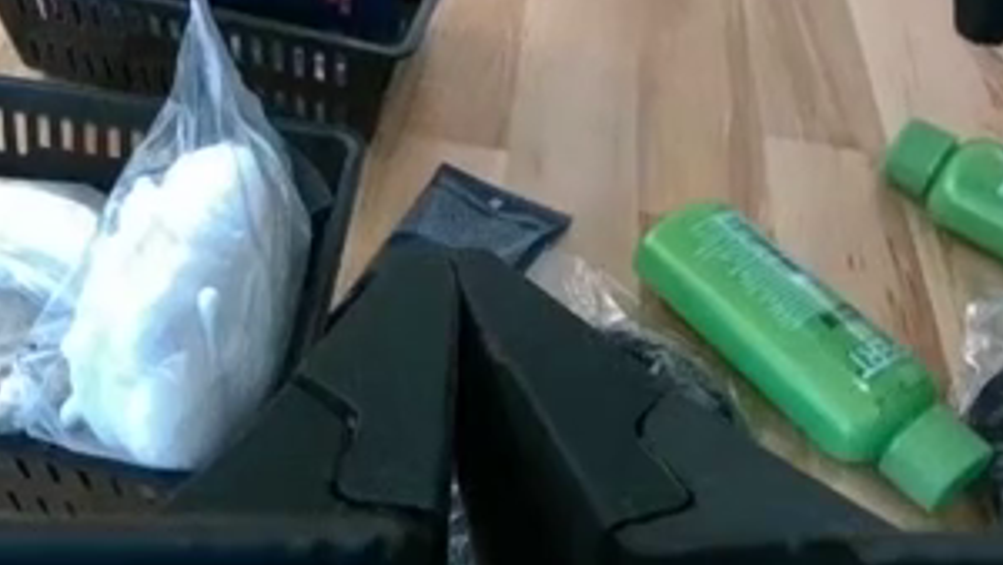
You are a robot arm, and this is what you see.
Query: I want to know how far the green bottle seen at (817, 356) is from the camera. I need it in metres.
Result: About 0.275 m
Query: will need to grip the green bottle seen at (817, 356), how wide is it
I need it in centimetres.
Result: About 3.3 cm
